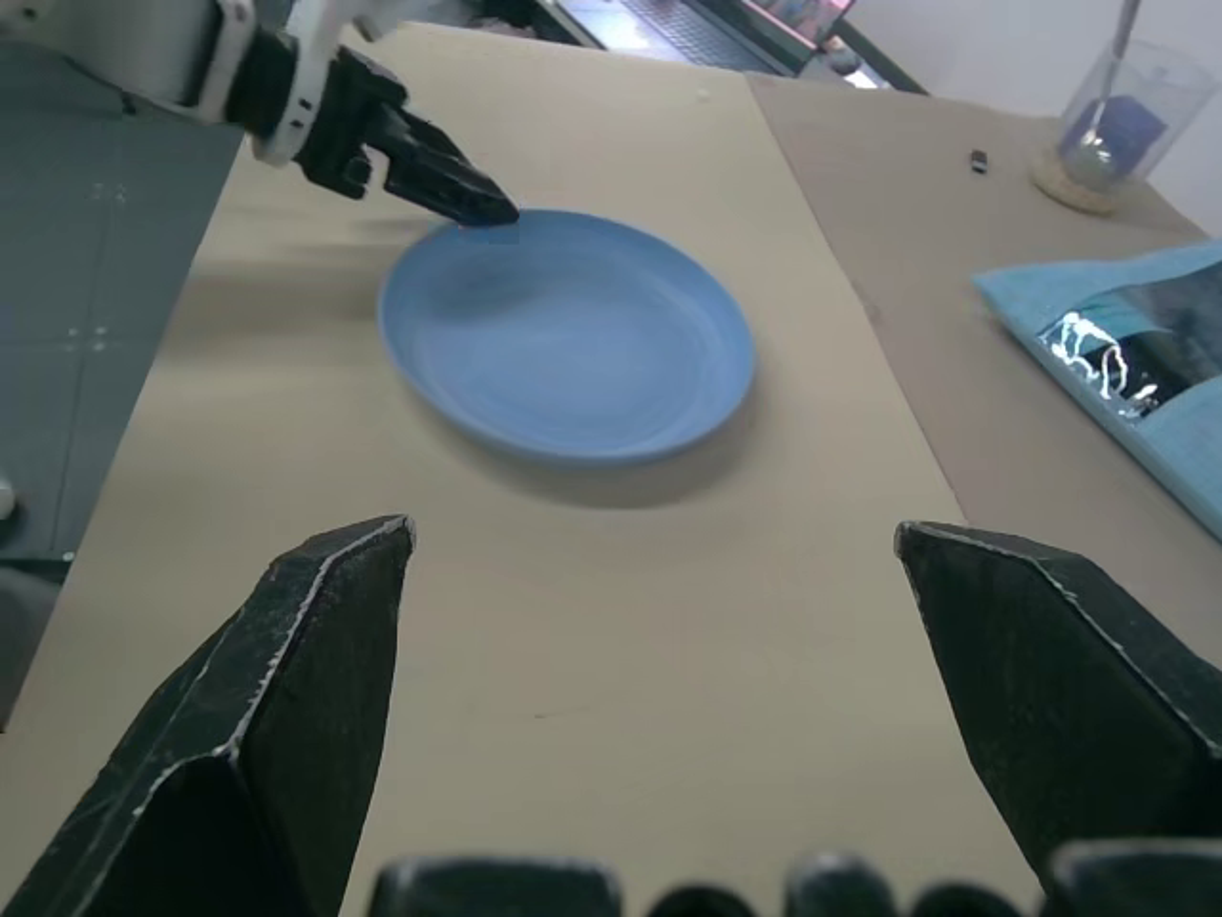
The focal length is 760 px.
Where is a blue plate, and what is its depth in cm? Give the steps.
Pixel: (564, 337)
Opposite edges: (379, 312), (756, 362)
Apparent span = sqrt((756 - 379)^2 + (362 - 312)^2) = 380 px
Real span ≈ 19.0 cm
Depth = focal length * real span / apparent span = 760 * 19.0 / 380 = 38.0 cm
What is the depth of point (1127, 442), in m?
0.427
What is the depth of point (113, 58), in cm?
29.8
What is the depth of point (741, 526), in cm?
34.0
